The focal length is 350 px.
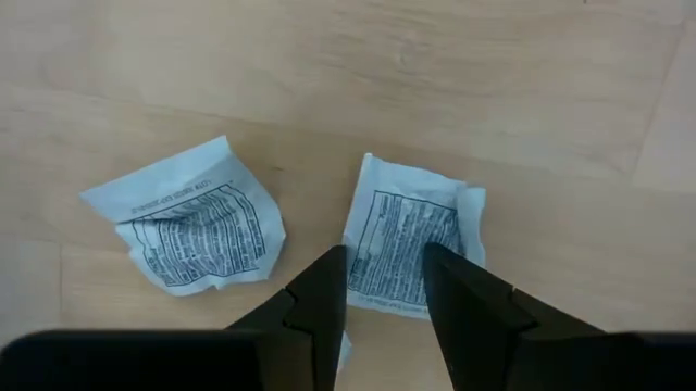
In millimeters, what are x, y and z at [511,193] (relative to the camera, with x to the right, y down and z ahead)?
(49, -1, 106)

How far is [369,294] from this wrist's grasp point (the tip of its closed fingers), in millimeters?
13

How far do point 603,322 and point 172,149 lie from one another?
0.481ft

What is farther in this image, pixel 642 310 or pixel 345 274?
pixel 642 310

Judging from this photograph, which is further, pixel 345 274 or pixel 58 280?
pixel 58 280

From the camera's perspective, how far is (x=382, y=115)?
101 mm

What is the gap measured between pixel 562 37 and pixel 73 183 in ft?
0.483

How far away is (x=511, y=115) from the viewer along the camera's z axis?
0.331 feet

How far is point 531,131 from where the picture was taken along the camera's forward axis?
0.102 metres

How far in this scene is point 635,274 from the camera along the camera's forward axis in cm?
11.1

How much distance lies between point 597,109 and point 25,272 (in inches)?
7.11

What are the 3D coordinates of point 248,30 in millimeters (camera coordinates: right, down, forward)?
(-28, -46, 96)

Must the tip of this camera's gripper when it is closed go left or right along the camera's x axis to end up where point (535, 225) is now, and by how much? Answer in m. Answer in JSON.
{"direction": "right", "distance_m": 0.047}

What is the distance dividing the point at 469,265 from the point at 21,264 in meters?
0.134

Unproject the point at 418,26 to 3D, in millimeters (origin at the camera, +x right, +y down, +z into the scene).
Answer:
(19, -47, 96)

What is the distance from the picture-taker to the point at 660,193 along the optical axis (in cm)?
10.6

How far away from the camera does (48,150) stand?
10.2 cm

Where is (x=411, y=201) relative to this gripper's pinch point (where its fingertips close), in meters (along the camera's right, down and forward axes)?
(0.008, -0.017, -0.005)

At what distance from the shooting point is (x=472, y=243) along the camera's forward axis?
105 mm

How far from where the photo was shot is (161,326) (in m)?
0.115

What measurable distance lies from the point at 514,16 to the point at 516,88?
0.019m

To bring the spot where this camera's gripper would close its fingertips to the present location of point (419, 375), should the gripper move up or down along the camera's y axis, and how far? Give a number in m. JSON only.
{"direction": "down", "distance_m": 0.042}

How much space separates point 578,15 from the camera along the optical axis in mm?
95

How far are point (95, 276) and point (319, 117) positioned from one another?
87 millimetres
